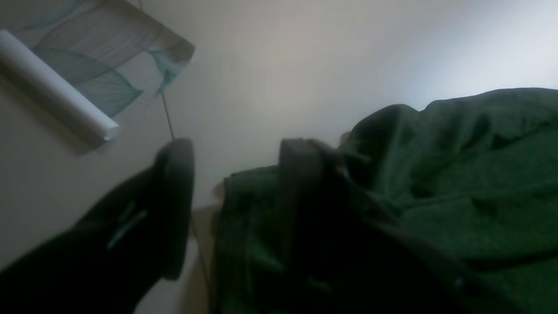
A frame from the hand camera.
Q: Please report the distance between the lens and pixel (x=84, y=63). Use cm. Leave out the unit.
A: 24.5
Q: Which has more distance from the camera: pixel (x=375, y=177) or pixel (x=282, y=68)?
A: pixel (x=282, y=68)
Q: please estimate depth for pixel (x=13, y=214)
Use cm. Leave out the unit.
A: 19.3
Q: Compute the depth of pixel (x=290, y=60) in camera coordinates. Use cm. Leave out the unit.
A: 27.8
